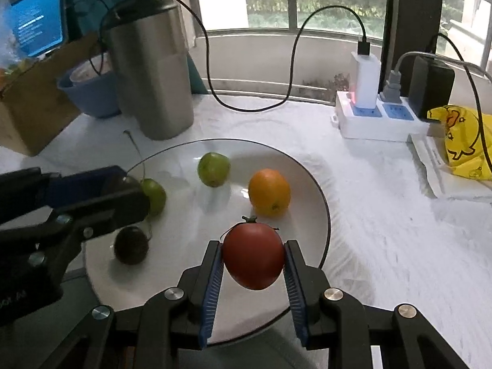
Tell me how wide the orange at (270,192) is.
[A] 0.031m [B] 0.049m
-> A
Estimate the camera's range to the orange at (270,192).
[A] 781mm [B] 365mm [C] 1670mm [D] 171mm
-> D
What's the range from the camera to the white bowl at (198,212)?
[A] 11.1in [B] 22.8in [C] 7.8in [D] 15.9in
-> C
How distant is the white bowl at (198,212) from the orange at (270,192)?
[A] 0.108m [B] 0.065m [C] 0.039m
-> B
